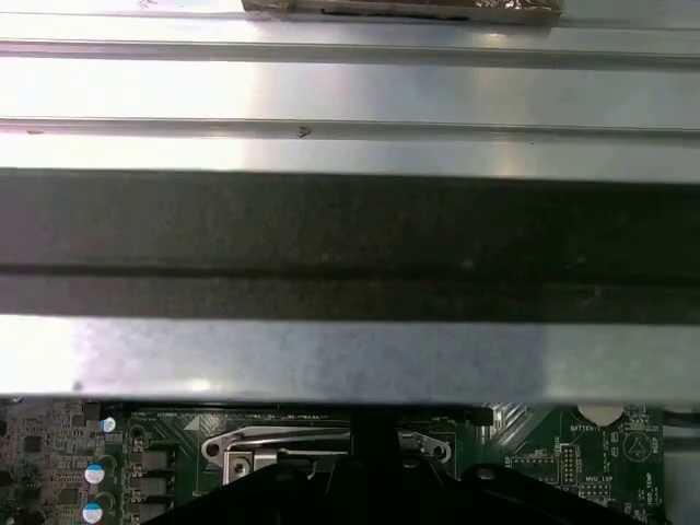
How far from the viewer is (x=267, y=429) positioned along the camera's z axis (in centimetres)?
17.7

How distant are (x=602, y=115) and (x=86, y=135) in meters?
0.26

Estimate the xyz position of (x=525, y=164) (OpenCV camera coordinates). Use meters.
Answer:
(0.091, -0.053, 0.222)

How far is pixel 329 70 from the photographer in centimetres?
22.2

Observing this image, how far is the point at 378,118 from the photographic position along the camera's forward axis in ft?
0.73

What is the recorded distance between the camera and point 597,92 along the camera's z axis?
0.714 feet

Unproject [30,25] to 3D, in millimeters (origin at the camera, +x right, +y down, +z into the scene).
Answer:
(-159, -121, 216)

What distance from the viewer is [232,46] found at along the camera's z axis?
8.69 inches

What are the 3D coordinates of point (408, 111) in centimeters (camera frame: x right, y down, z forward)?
(3.2, -8.1, 22.4)

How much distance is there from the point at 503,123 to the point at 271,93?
0.12 meters

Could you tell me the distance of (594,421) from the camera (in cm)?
17.6

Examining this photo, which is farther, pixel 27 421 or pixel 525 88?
pixel 525 88

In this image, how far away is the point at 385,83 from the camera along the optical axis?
8.78 inches

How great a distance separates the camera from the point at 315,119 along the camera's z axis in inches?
8.78

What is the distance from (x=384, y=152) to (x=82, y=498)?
20.4cm

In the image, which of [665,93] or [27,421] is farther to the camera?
[665,93]

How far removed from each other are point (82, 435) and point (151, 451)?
0.03 m

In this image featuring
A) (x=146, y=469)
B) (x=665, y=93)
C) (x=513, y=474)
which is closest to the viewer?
(x=513, y=474)

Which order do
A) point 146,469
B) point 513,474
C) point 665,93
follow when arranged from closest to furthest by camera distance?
1. point 513,474
2. point 146,469
3. point 665,93

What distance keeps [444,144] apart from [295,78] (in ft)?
0.28

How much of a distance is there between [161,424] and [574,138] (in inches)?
9.34

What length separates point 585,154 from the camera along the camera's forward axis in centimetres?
21.9

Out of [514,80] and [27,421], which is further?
[514,80]
